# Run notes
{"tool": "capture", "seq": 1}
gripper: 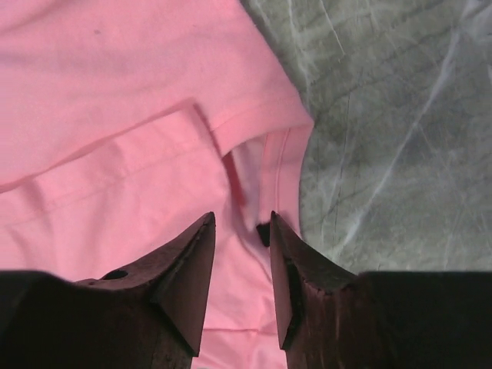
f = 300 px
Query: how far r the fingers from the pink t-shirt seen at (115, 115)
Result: Approx. 3.7 inches
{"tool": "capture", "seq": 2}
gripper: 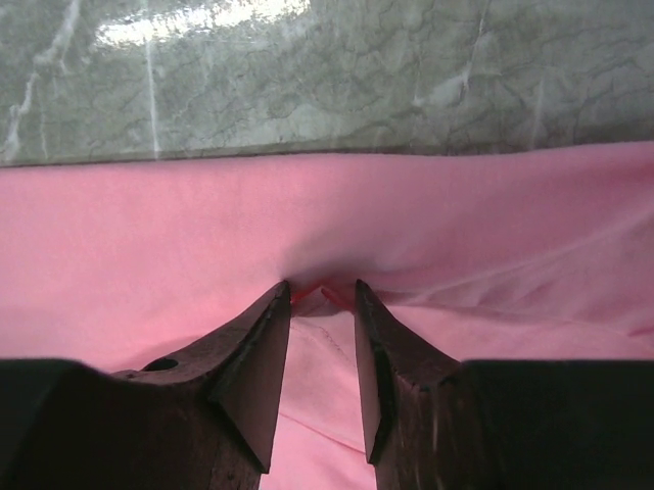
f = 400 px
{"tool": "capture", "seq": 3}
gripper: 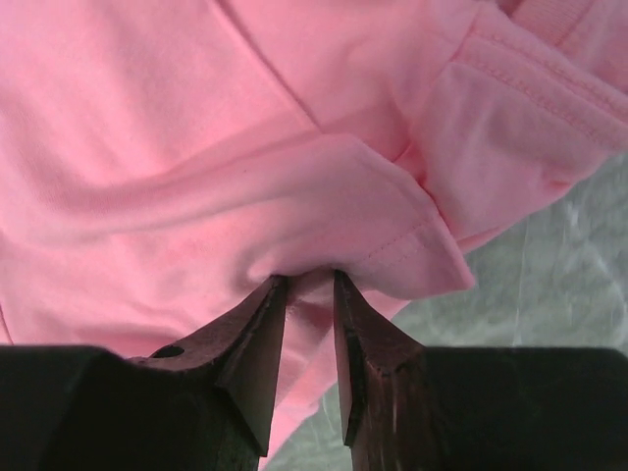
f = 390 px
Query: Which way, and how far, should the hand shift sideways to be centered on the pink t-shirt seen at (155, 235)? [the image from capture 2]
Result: Left 2.6 inches
